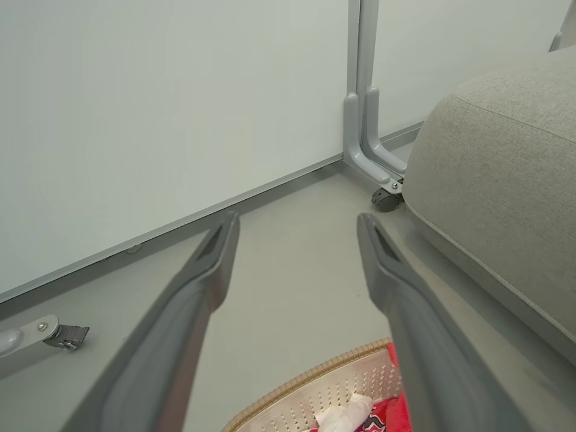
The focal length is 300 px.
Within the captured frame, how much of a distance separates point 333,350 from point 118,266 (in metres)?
0.500

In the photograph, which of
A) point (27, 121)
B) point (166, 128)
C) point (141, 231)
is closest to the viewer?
point (27, 121)

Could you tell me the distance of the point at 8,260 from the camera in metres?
0.513

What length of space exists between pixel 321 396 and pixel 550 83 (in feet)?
1.678

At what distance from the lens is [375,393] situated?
0.394 metres

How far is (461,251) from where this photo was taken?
486mm

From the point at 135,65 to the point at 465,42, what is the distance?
0.846 meters

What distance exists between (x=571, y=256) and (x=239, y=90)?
1.838 ft

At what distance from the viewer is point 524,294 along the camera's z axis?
40.6 centimetres

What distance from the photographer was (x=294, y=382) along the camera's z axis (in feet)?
1.085

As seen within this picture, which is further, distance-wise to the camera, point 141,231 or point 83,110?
point 141,231

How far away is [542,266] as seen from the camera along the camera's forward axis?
0.366m

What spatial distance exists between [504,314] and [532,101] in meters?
0.359

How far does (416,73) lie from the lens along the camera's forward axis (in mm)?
764

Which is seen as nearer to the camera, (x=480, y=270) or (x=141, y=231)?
(x=480, y=270)

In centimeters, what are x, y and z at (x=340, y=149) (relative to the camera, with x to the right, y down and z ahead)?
(14.2, -17.9, 78.3)

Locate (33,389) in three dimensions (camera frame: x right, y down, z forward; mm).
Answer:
(-432, 297, 487)

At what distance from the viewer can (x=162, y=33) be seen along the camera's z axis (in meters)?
0.445

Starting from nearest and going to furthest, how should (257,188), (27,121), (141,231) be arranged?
(27,121) → (141,231) → (257,188)

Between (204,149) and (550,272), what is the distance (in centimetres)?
58.5

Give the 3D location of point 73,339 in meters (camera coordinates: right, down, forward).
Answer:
(-0.366, 0.211, 0.498)

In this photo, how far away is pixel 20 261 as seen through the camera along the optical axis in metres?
0.525
